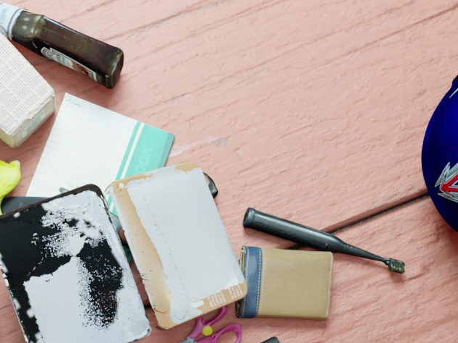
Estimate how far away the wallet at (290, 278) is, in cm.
81.7
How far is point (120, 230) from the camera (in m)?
0.799
